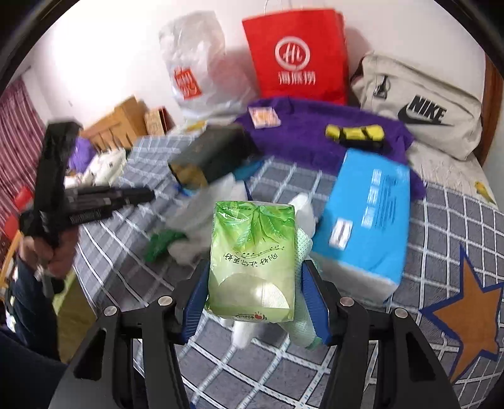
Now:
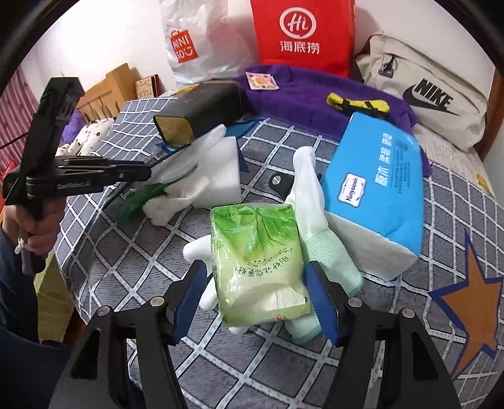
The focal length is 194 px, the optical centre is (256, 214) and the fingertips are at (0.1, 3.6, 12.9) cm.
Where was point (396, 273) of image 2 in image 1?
[383, 297]
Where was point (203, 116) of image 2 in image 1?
[213, 162]
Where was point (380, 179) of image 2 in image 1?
[366, 219]
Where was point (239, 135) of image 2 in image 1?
[247, 177]
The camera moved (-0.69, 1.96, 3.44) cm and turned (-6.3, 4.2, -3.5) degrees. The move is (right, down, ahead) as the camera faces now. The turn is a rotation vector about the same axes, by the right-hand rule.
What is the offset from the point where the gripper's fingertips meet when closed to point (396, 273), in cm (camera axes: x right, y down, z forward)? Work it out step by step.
Same point in image 1: (383, 297)
Lens distortion: large, but it mostly cancels out here
Without the rotation = (383, 297) rotated by (6.3, -4.2, 3.5) degrees = (355, 276)
Disparity in x = 355 - 396 = -41 px
Pixels from centre = 355 - 256 = 99 px
Depth = (focal length · move right - pixels from centre · move ahead) / disparity = (194 · (-0.69) - 99 · 3.44) / (-41) = (-133.86 - 340.56) / (-41) = -474.42 / (-41) = 11.6 cm
Right of the camera ≈ 10.8 cm
Down from the camera ≈ 4.6 cm
Offset = (right, down, depth) - fingertips = (10.8, 4.6, 11.6) - (0.1, 3.6, 12.9) = (10.7, 1.0, -1.3) cm
Would the fingertips close on that exact spot? no
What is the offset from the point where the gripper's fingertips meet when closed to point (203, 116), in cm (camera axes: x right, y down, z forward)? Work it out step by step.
Same point in image 1: (213, 162)
Lens distortion: too large to triangulate
Depth ≈ 22.0 cm
Right of the camera ≈ -6.7 cm
Down from the camera ≈ -12.6 cm
Offset = (right, down, depth) - fingertips = (-6.7, -12.6, 22.0) - (0.1, 3.6, 12.9) = (-6.8, -16.2, 9.1) cm
Would the fingertips close on that exact spot? no
